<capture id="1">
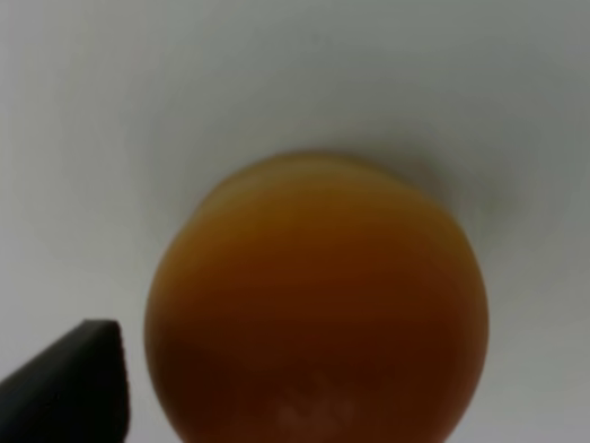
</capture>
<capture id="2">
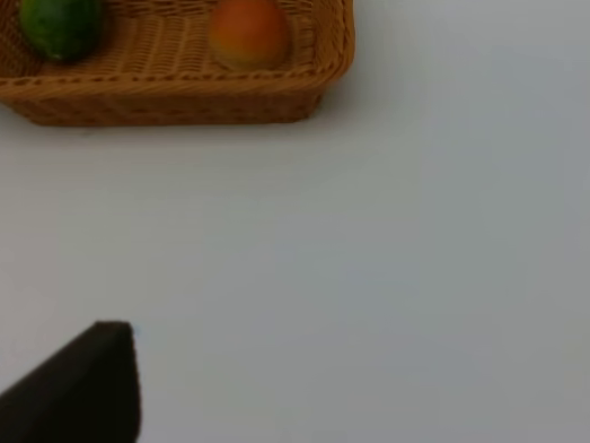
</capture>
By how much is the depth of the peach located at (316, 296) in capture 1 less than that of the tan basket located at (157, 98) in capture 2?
0.383 m.
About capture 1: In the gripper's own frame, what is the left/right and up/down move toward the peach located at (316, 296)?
Left: 0.010 m and up: 0.008 m.
